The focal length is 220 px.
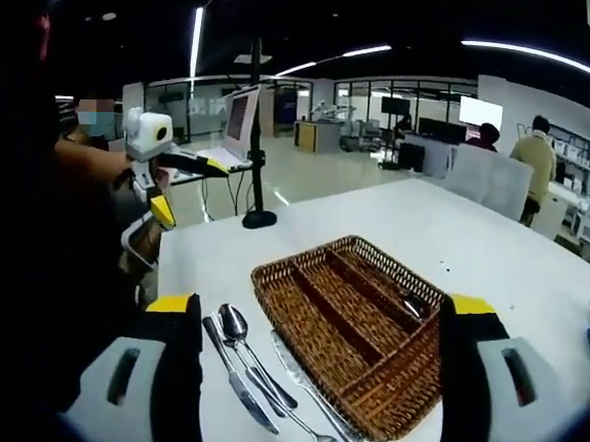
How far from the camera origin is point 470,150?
0.781 meters

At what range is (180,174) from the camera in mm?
575

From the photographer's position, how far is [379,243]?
0.531 m

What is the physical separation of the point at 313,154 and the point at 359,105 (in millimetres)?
2016

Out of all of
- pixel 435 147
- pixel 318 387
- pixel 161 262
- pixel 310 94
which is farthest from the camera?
pixel 310 94

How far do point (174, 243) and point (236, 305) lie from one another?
0.287m

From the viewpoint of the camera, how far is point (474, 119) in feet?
5.934

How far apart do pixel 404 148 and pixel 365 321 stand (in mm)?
4432

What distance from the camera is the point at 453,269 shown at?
1.372 feet

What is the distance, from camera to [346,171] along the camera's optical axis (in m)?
3.709

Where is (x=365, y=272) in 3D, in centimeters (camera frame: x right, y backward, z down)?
(14.6, -43.1, 11.0)

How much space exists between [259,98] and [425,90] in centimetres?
546.9

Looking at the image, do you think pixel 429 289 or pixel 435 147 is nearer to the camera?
pixel 429 289

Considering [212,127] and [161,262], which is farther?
[212,127]

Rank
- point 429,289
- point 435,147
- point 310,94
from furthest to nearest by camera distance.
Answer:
point 310,94 > point 435,147 > point 429,289

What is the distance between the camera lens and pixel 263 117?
5.520 m

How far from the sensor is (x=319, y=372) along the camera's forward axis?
0.213m

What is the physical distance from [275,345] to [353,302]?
159 millimetres

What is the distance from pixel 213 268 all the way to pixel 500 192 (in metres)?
1.177

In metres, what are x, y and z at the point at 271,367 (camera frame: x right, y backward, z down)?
(-0.039, -0.260, 0.212)

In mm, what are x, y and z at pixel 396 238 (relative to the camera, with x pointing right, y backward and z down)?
(277, -549, 51)

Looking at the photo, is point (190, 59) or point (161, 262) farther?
point (190, 59)

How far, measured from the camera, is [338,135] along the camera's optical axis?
4911 mm
